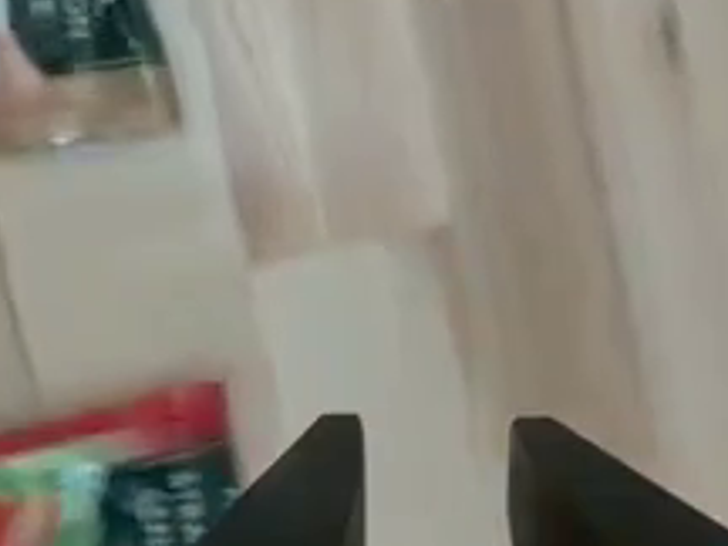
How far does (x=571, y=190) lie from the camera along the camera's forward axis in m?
0.23

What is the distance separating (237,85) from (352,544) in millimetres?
142

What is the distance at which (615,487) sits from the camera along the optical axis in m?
0.09

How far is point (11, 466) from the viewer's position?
197 mm

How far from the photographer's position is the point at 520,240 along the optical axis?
0.23m

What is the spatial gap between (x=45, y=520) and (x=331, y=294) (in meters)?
0.07

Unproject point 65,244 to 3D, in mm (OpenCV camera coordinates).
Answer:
(-55, -5, 199)

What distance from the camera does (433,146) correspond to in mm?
224

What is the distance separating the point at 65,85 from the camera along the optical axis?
194 millimetres

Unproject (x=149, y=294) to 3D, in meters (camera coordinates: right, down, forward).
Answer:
(-0.040, 0.004, 0.205)

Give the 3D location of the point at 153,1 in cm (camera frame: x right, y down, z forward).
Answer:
(-3.9, -5.0, 20.2)

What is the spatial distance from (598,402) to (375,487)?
0.175 ft

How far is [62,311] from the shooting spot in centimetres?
20.0

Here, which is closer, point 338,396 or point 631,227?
point 338,396

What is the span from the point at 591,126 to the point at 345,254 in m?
0.06

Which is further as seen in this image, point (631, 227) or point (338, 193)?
point (631, 227)

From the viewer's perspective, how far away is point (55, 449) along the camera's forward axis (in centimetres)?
19.9

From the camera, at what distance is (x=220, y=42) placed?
20.8cm
